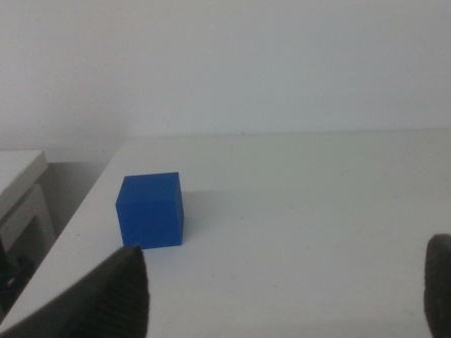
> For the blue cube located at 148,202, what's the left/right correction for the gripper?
11.4 cm to the left
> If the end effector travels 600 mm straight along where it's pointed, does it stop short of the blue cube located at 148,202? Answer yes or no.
No
